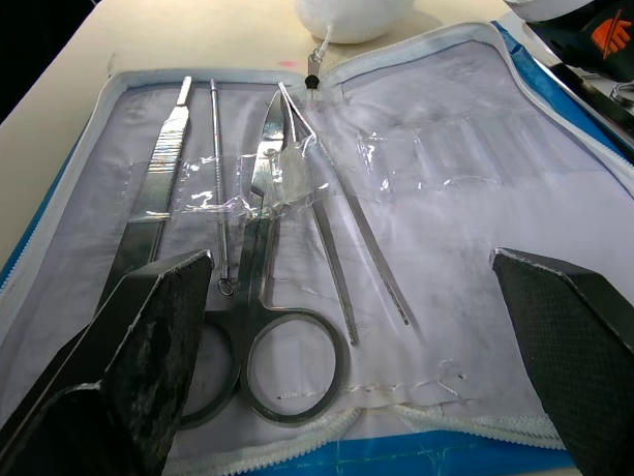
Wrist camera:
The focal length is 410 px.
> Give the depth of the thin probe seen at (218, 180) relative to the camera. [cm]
12.4 centimetres
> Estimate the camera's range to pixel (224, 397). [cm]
8.3 centimetres
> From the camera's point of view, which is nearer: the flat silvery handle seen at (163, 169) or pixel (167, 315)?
pixel (167, 315)
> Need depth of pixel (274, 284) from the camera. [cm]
10.1 centimetres
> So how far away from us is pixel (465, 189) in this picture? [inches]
4.8 inches
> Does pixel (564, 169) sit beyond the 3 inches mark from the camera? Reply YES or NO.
YES
